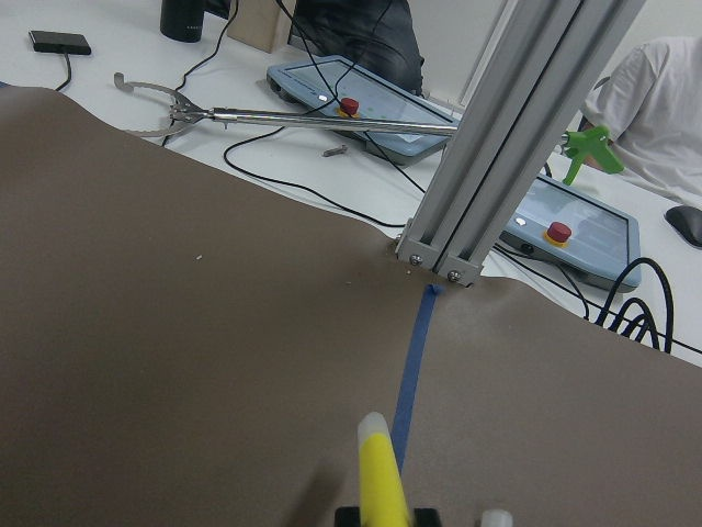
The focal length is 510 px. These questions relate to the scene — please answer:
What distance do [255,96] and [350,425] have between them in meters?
0.651

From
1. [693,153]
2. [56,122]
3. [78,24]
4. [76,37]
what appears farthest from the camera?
[693,153]

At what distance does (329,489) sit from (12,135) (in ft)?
1.140

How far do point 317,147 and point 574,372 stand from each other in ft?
1.618

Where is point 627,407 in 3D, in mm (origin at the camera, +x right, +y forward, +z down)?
(200, 366, 103)

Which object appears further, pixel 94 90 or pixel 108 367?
pixel 94 90

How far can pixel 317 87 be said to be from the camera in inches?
32.70

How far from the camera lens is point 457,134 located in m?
0.346

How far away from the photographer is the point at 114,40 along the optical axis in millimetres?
809

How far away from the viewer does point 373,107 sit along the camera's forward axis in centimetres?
84.8

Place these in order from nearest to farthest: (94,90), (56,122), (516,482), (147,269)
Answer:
(516,482) → (147,269) → (56,122) → (94,90)

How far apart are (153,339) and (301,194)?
14.94 inches

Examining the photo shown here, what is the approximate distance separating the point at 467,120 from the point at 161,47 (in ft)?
2.252

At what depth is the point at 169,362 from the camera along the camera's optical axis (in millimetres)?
279

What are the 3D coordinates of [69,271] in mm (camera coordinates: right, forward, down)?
(-169, 305, 4)

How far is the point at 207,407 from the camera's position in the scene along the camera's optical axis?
10.48 inches

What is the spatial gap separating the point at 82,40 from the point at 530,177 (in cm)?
70.5

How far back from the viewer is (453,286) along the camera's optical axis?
0.402 metres

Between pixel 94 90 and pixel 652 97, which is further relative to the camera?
pixel 652 97

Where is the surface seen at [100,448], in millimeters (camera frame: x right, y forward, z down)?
(-116, 235, 84)

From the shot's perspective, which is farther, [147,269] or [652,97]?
[652,97]

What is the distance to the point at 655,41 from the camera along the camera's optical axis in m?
1.228

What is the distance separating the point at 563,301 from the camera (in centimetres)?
62.5
